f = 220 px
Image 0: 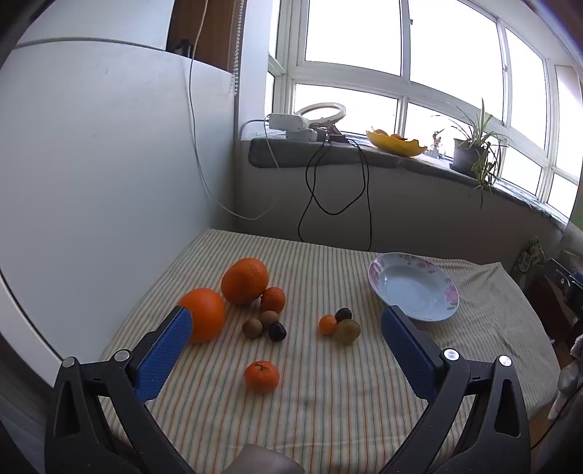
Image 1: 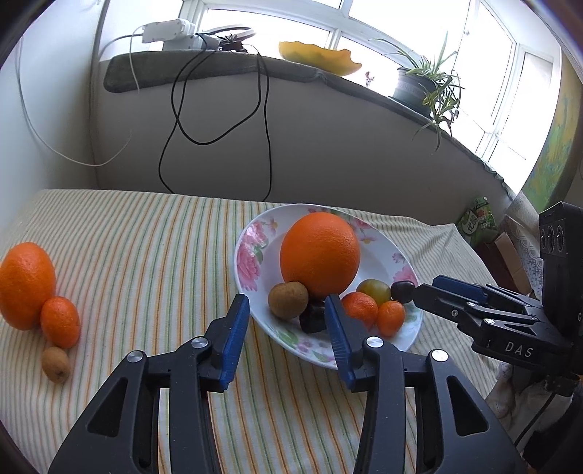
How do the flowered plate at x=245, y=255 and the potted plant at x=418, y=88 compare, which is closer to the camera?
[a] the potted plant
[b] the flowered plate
b
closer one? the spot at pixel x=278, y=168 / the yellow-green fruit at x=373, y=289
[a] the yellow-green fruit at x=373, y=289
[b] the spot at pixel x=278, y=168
a
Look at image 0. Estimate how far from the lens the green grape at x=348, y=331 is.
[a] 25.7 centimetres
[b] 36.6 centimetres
a
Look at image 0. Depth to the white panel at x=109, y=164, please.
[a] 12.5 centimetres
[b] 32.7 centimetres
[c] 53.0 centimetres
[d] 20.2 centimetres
d
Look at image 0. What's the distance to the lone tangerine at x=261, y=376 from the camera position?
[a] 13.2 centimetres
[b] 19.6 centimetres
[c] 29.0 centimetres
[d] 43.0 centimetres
b
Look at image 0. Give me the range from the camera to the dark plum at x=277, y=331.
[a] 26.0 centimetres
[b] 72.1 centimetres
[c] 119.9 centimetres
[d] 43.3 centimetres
a
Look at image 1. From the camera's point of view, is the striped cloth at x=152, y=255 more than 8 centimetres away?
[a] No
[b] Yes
b
